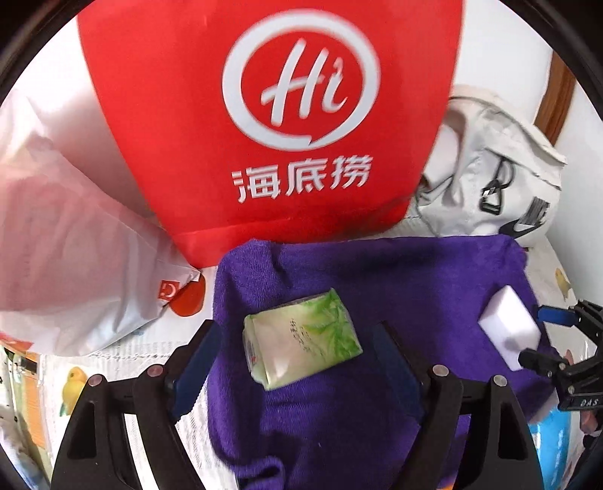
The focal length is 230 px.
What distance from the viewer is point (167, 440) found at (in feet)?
0.141

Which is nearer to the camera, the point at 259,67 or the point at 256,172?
the point at 259,67

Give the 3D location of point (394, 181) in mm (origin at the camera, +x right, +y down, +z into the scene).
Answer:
(79, -66, 170)

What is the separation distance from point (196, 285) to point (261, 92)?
0.568ft

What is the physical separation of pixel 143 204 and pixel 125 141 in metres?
0.076

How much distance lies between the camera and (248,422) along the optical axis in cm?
12.4

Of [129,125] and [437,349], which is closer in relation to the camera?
[129,125]

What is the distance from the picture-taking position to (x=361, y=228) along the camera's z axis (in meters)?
0.212

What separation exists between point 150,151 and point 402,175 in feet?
0.601

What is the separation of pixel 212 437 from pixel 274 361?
6.9 cm

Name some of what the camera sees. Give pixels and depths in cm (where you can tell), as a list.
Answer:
- blue pack (550, 452)
- white plastic bag (68, 256)
- purple towel (339, 395): 15.1 cm
- red tote bag (263, 124): 11.1 cm
- green tissue pack (301, 346): 14.9 cm

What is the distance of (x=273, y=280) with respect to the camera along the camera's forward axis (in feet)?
0.572

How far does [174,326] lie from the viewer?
0.181 meters

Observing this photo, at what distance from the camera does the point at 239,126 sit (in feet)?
0.353

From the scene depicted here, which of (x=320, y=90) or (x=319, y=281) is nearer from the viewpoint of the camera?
(x=320, y=90)

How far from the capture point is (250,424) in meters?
0.124

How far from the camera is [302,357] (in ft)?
0.476

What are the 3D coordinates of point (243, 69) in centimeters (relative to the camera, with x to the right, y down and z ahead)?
(-2.6, -9.2, 8.0)
